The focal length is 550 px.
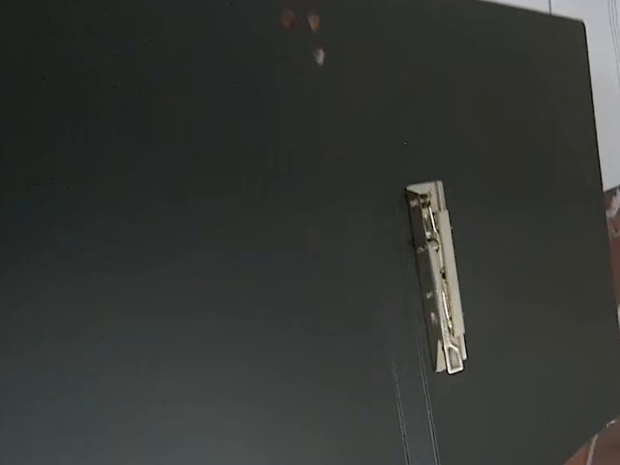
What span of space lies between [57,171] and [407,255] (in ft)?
0.538

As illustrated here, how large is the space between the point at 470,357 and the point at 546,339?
0.083 m

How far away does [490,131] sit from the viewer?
0.340 meters

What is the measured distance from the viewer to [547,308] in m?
0.366

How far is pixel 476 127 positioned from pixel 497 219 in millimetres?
56

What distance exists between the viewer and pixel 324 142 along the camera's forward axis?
0.270m

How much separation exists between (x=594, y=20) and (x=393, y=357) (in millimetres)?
332

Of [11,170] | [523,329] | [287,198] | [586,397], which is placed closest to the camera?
[11,170]

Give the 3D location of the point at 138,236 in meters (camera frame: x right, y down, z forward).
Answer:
(-0.060, 0.002, 0.222)

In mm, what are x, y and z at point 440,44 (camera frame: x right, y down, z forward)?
(78, -103, 318)

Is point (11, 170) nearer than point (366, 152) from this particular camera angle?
Yes

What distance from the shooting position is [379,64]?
29.1cm

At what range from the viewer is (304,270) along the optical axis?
26.1cm

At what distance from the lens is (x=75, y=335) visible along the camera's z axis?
0.210 m

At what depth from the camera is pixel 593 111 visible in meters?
0.416

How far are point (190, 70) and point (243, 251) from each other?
0.233ft

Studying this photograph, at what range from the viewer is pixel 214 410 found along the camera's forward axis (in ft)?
0.767

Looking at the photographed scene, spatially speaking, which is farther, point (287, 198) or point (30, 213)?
point (287, 198)

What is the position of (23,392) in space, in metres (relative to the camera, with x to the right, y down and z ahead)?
(-0.089, 0.049, 0.201)

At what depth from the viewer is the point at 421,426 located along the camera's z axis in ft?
0.967

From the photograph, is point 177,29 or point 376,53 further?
point 376,53

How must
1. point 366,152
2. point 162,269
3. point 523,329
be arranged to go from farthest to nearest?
point 523,329 → point 366,152 → point 162,269

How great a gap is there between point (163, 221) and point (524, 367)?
24.8 cm
